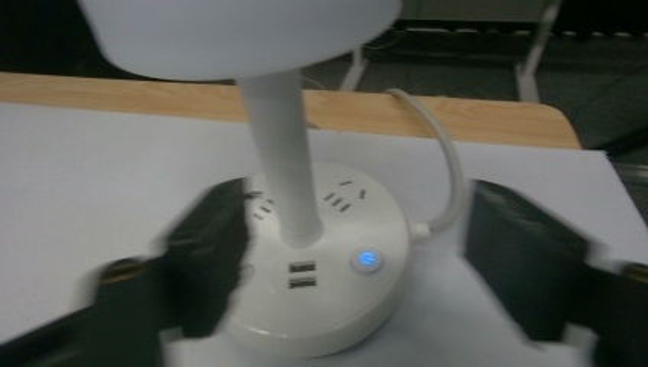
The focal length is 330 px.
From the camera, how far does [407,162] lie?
0.262 m

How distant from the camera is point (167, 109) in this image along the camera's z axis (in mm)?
385

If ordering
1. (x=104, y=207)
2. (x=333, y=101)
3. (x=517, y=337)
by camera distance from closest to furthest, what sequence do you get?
(x=517, y=337), (x=104, y=207), (x=333, y=101)

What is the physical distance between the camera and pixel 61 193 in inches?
10.49

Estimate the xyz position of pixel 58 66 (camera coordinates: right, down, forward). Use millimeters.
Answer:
(-992, -437, 1236)

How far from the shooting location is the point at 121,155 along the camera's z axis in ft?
0.970

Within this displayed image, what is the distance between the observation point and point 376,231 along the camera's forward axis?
7.15 inches

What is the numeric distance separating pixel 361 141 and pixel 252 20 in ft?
0.722

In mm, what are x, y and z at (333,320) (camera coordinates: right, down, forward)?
(5, 62, 150)

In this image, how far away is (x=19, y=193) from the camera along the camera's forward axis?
270 mm

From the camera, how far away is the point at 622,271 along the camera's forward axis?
0.063 m

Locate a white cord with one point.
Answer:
(451, 167)

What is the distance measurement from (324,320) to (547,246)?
105 mm

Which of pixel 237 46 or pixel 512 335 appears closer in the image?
pixel 237 46

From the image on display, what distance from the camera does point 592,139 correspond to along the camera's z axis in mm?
1227

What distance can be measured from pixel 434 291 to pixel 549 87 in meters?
1.674

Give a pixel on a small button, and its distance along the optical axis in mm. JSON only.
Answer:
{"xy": [366, 259], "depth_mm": 169}

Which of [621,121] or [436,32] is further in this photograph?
[436,32]

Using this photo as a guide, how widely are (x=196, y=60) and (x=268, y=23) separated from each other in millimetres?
19
